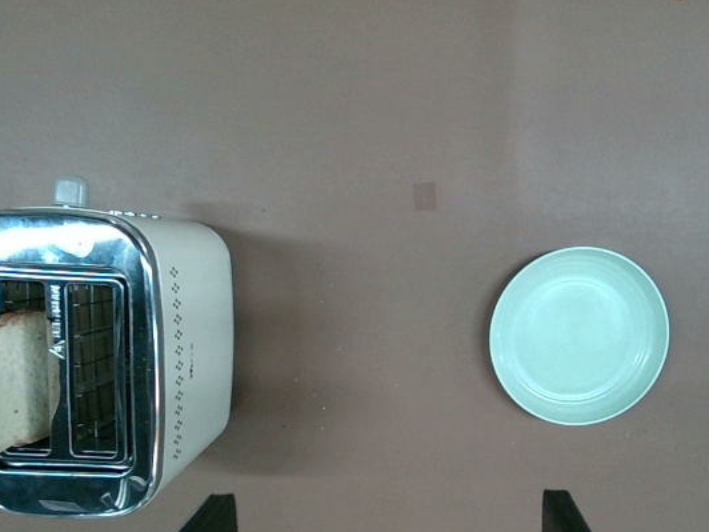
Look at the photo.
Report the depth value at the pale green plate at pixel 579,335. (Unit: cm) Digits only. 58.2
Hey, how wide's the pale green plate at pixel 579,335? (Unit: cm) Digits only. 20.3
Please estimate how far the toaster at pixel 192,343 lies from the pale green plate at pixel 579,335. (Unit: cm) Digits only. 40.0
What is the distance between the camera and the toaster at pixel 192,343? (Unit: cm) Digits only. 45.8
